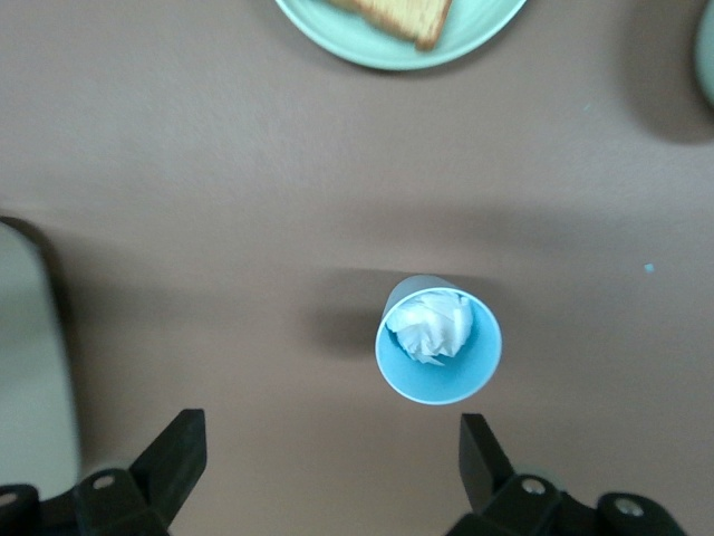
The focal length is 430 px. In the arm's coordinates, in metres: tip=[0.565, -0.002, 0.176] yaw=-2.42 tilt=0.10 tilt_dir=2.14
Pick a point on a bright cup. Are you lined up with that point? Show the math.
Bright cup: pixel (422, 382)
Going straight down, the gripper lands at: (351, 307)
Offset right in the image ≈ 0.050 m
Offset up in the image ≈ -0.039 m
Image right, in the arm's axes = (cos(yaw), sin(yaw)) = (cos(-2.42), sin(-2.42)) = (-0.751, -0.661)
Image up, in the arm's axes = (-sin(yaw), cos(yaw)) = (0.661, -0.751)
Move = offset right × image right + offset up × image up = 0.050 × (-0.751, -0.661) + (-0.039) × (0.661, -0.751) = (-0.063, -0.004) m
Target = tip + move = (0.565, -0.002) + (-0.063, -0.004) = (0.502, -0.006) m
Distance to move = √((-0.063)² + (-0.004)²) = 0.063 m
Lined up (within 0.02 m)? 0.063 ≥ 0.02, so no
